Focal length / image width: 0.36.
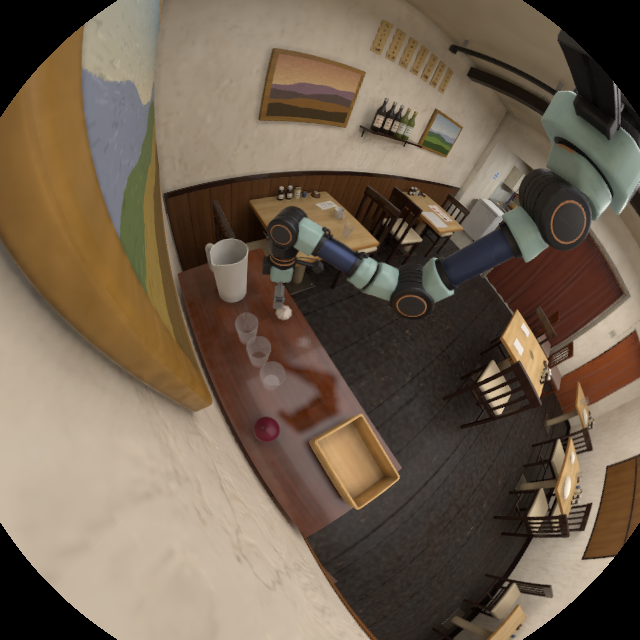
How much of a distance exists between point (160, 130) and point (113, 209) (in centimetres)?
135.8

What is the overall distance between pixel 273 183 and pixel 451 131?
210.6 centimetres

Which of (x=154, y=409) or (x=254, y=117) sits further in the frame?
(x=254, y=117)

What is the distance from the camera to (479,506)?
126.9cm

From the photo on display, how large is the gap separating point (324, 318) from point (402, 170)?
70.96 inches

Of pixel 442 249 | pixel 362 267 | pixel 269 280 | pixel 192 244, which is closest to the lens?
pixel 362 267

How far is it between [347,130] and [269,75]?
78.1cm

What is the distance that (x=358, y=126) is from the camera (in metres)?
1.302

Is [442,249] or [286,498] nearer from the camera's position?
[286,498]

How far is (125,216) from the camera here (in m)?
0.089

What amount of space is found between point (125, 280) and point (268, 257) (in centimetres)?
46.3

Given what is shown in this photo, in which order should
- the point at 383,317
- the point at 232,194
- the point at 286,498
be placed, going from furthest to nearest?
the point at 383,317, the point at 232,194, the point at 286,498

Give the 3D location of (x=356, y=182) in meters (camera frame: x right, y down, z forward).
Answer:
(0.340, -1.280, 1.840)

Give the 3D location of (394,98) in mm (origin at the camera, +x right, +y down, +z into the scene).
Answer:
(593, -1763, 1131)

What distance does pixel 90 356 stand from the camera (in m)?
0.071

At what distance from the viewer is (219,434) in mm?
368

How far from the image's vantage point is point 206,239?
1.525 meters

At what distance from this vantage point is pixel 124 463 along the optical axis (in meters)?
0.061

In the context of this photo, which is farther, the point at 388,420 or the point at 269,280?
the point at 388,420

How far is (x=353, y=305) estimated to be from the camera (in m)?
2.084

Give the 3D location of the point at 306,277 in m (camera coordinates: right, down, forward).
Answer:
(-0.125, -0.395, 2.093)

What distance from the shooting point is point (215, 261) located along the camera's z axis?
678mm

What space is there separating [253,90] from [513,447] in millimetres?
3903
